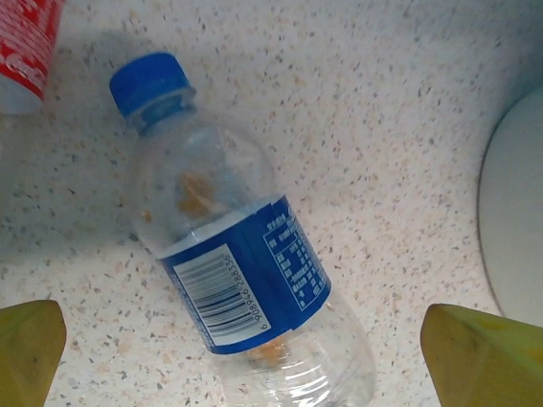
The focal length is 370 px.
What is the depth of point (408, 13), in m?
0.241
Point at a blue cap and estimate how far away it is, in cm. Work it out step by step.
Pixel: (152, 76)
Endpoints: (113, 97), (178, 65)
Size in pixels = √((178 - 113)² + (97 - 65)²) = 72 px
True size ≈ 2.8 cm
Distance = focal length · true size / size in pixels = 370 · 2.8 / 72 = 14.4 cm
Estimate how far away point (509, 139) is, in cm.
23.8
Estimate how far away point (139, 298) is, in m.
0.170
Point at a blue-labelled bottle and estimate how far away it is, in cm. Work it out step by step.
Pixel: (286, 342)
Endpoints: (168, 275), (292, 210)
Size in pixels = √((292 - 168)² + (275 - 210)²) = 140 px
True size ≈ 5.2 cm
Distance = focal length · true size / size in pixels = 370 · 5.2 / 140 = 13.7 cm
